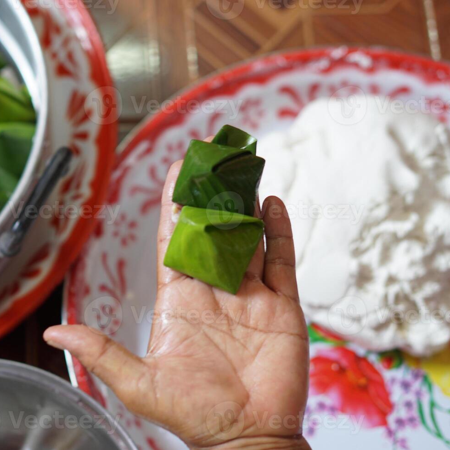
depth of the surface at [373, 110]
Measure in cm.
64.8 cm.
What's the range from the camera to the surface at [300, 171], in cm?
64.5 cm.
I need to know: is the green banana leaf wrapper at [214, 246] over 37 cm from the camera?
Yes.
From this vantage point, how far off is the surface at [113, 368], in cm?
48.3 cm.
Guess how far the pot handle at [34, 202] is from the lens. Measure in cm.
57.5 cm.
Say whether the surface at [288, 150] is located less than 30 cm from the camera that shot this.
No.
